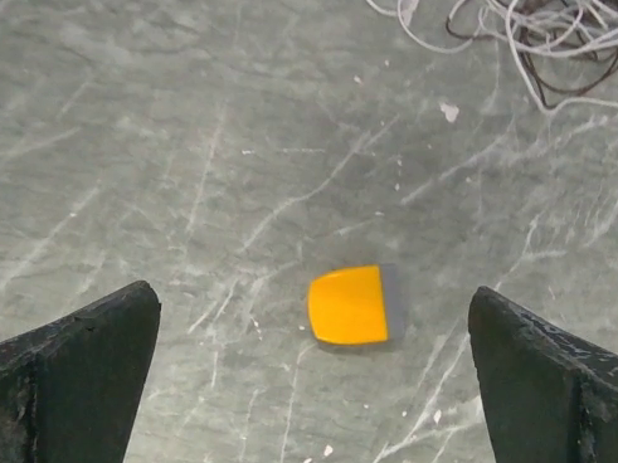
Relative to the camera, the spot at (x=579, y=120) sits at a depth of 35.2cm.
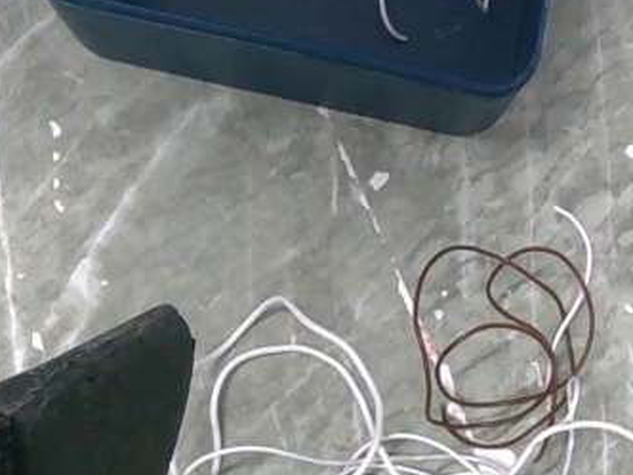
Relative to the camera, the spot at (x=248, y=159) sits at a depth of 34.1cm.
